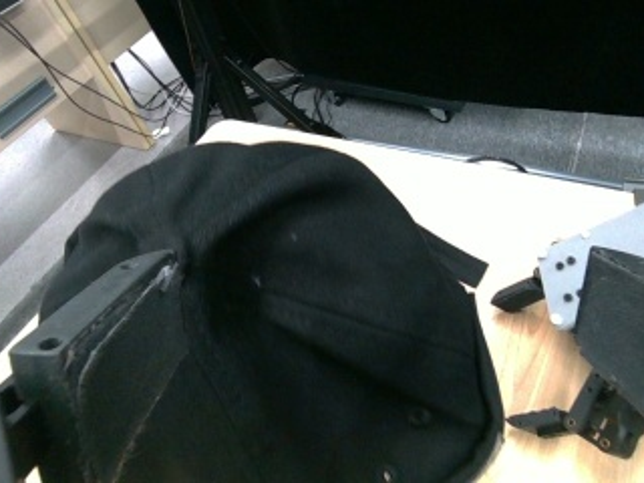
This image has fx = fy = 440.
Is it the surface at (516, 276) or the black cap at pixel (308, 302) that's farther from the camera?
surface at (516, 276)
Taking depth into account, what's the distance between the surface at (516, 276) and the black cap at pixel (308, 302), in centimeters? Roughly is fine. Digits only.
30
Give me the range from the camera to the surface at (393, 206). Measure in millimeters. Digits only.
164
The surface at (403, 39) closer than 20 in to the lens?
no
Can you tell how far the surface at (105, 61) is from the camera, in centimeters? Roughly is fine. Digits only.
145
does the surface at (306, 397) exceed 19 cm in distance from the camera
no
